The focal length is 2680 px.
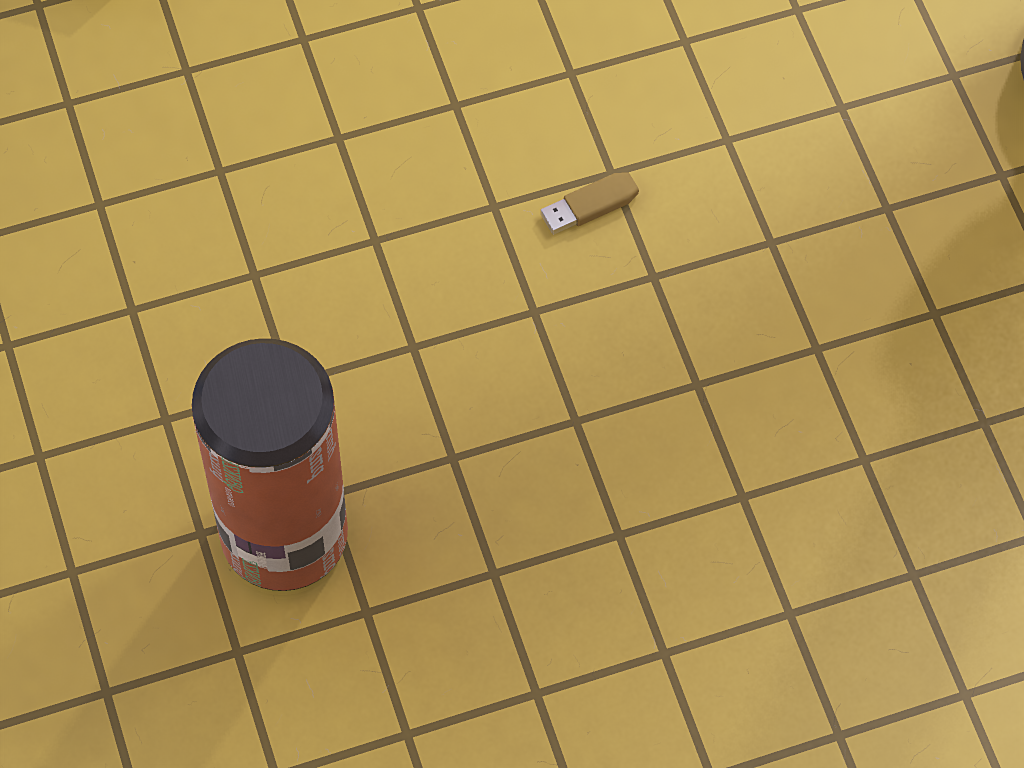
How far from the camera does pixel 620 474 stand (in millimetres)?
1131

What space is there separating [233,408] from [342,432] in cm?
14.8

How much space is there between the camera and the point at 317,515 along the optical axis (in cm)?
104.7

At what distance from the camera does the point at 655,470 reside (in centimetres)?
113.2

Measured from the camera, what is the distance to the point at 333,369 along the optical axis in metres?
1.150

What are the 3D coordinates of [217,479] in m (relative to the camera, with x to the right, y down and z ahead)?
(-0.112, 0.036, 1.017)

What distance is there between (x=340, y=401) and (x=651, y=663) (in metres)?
0.176

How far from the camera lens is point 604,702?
3.565 ft

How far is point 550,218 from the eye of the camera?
117.7 cm

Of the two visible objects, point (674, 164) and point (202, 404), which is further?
point (674, 164)

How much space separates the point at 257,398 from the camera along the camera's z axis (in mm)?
996

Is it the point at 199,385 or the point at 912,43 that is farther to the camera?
the point at 912,43

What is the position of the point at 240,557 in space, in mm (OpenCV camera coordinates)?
(-110, 70, 1081)

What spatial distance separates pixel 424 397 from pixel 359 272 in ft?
0.220

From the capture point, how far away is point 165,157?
3.920ft

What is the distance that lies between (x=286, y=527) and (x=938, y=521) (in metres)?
0.279

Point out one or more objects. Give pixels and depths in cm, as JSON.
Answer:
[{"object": "plug", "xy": [590, 202], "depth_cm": 117.8}]

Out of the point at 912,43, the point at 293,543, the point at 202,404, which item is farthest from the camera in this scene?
the point at 912,43
